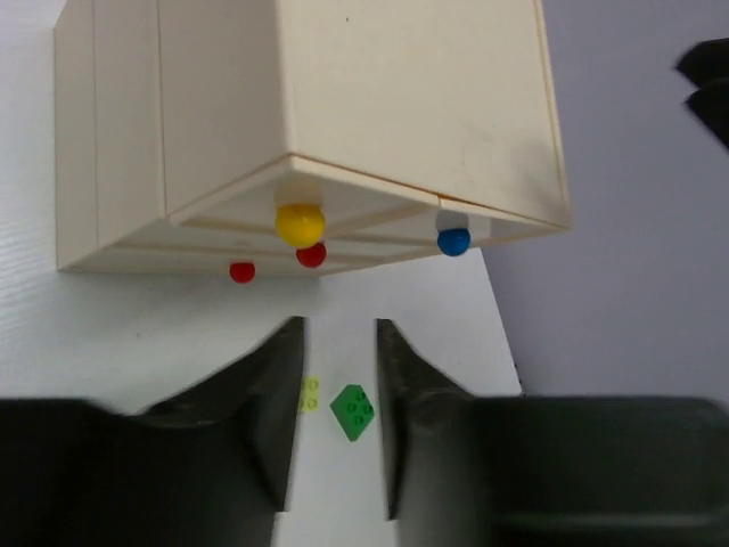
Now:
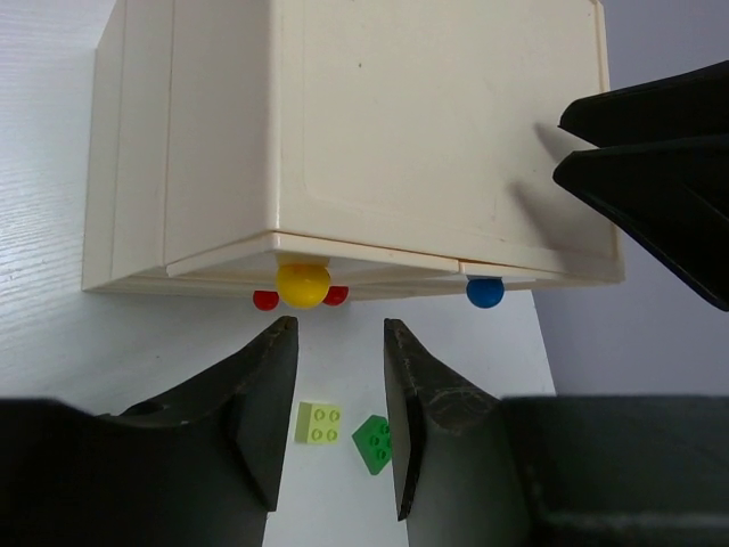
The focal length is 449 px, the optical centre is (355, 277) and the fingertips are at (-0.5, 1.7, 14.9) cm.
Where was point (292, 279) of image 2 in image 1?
[291, 218]
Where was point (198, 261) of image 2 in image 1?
[208, 202]
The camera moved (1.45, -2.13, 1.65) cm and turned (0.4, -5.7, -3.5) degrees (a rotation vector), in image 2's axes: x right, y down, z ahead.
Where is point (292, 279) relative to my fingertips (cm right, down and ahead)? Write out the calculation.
Same point in image 1: (291, 218)
Lens distortion: small
Corrected for the turn = (291, 218) rotated by (-0.4, 5.7, 3.5) degrees = (340, 219)
Shift in y = 219 - 279 = -60 px
Pixels from centre = 219 - 277 = -58 px
Depth = (focal length × move down - pixels from centre × move ahead) / shift = (449 × (-2.13) - (-58) × 1.65) / (-60) = (-956.37 - (-95.7)) / (-60) = -860.67 / (-60) = 14.3 cm
Right of the camera = (x - centre x) × depth / focal length = (292 - 355) × 14.3 / 449 = -2.0 cm
Down from the camera = (y - centre y) × depth / focal length = (279 - 277) × 14.3 / 449 = 0.1 cm
From the fingertips = (right, down, depth) - fingertips = (-2.0, 0.1, 14.3) - (-0.5, 1.7, 14.9) = (-1.5, -1.6, -0.6) cm
Between the fingers? maybe
